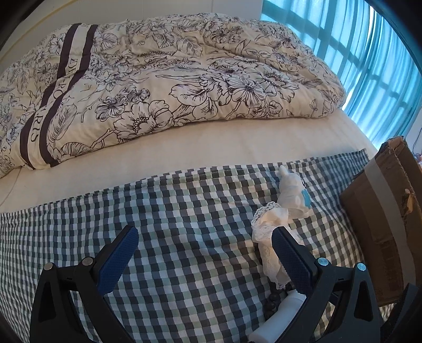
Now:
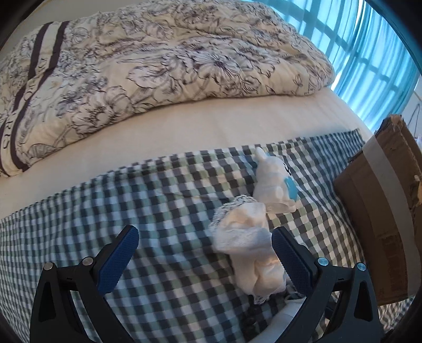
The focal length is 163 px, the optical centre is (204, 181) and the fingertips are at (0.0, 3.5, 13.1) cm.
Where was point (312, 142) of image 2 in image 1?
[324, 161]
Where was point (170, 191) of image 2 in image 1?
[210, 196]
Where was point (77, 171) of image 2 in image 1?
[116, 172]
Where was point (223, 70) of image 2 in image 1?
[252, 94]
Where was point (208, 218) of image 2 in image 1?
[241, 220]
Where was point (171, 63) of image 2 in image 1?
[208, 84]
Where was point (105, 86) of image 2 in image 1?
[147, 98]
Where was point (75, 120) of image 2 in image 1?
[118, 126]
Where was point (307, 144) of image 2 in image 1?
[319, 164]
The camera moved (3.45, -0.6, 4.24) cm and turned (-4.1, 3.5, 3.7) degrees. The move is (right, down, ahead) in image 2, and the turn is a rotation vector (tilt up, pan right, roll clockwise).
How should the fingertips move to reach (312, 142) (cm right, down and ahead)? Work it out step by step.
In image 1: (324, 161)
Lens distortion: too large to triangulate
Estimated depth: about 22.1 cm
Right of the camera: about 18.0 cm
Down from the camera: about -6.5 cm
Offset = (right, down, depth) - fingertips = (18.0, -6.5, 22.1) - (0.0, 3.5, 13.1) = (18.0, -10.0, 9.0) cm
Between the fingers? no
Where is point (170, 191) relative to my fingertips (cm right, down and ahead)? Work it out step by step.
In image 1: (210, 196)
Lens distortion: small
Corrected for the turn = (210, 196) rotated by (4.1, -3.5, -3.7) degrees = (201, 184)
Shift in x = 201 - 170 = 31 px
Pixels from centre = 201 - 204 = -3 px
Depth = (focal length * move right - pixels from centre * move ahead) / shift = (163 * 3.45 - (-3) * 4.24) / 31 = (562.35 - (-12.72)) / 31 = 575.07 / 31 = 18.6 cm
Right of the camera = (x - centre x) * depth / focal length = (170 - 204) * 18.6 / 163 = -3.9 cm
Down from the camera = (y - centre y) * depth / focal length = (191 - 181) * 18.6 / 163 = 1.1 cm
Offset = (right, down, depth) - fingertips = (-3.9, 1.1, 18.6) - (0.0, 3.5, 13.1) = (-3.9, -2.4, 5.5) cm
Between the fingers? no
